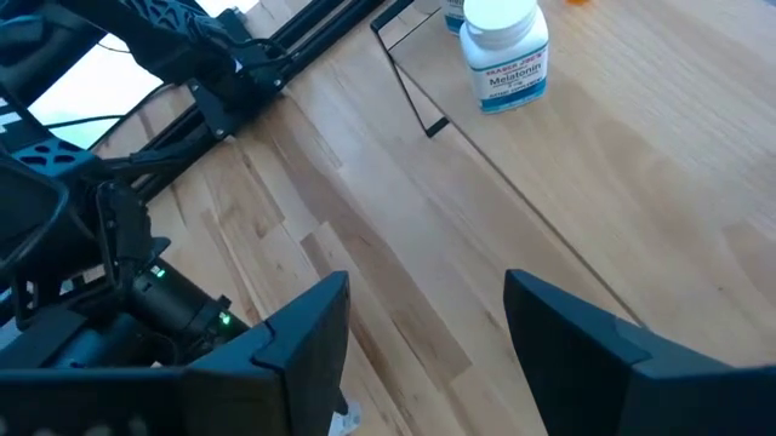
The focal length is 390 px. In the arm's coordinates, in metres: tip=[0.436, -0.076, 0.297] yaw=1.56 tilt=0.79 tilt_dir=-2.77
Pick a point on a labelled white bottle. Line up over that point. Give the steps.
Labelled white bottle: at (503, 55)
Going straight down, the gripper lands at: (497, 328)
Error right in the image ≈ 0.023 m
Error up in the image ≈ 0.150 m
Image right, in the arm's axes = (cos(yaw), sin(yaw)) = (cos(1.56), sin(1.56)) = (0.011, 1.000)
Image up, in the arm's axes = (-sin(yaw), cos(yaw)) = (-1.000, 0.011)
Move = error right × image right + error up × image up = 0.023 × (0.011, 1.000) + 0.150 × (-1.000, 0.011) = (-0.150, 0.025) m
Goal = tip + move = (0.436, -0.076) + (-0.150, 0.025) = (0.286, -0.051) m
Distance to move = √((-0.150)² + 0.025²) = 0.152 m
Lined up to begin with (within 0.02 m)? 0.152 ≥ 0.02, so no
